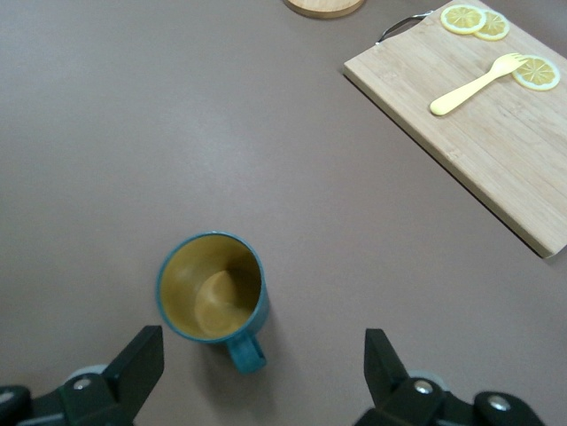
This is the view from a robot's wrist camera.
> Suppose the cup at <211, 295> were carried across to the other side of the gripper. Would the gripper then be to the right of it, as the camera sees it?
No
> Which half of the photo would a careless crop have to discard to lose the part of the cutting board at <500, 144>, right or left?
Right
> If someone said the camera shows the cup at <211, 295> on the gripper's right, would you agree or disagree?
Disagree
